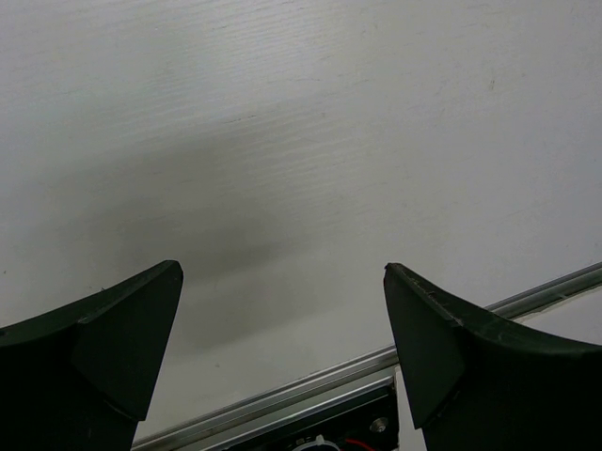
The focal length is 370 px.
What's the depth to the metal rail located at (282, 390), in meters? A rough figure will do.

It's roughly 0.31 meters from the lens.

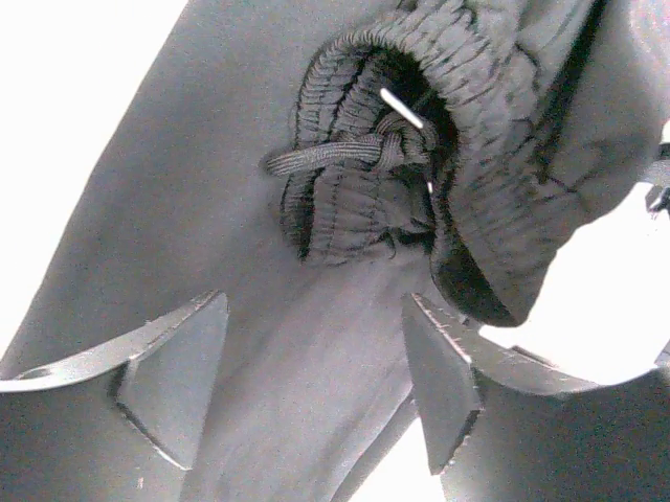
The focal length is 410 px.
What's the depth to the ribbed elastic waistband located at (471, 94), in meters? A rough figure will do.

It's roughly 0.13 meters from the lens.

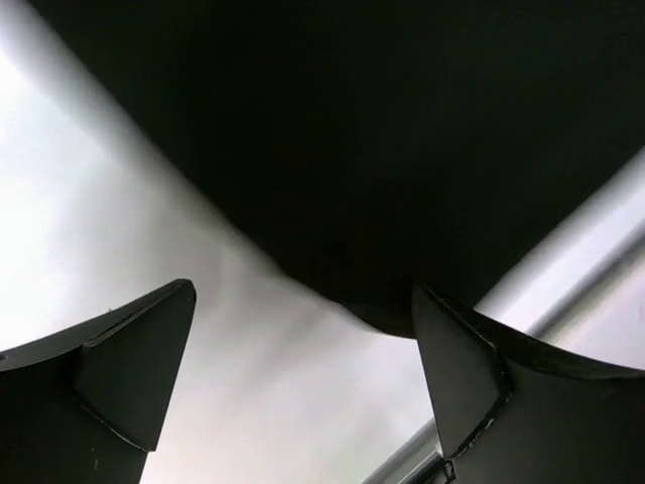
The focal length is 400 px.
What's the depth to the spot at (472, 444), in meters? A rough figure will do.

It's roughly 0.09 meters from the lens.

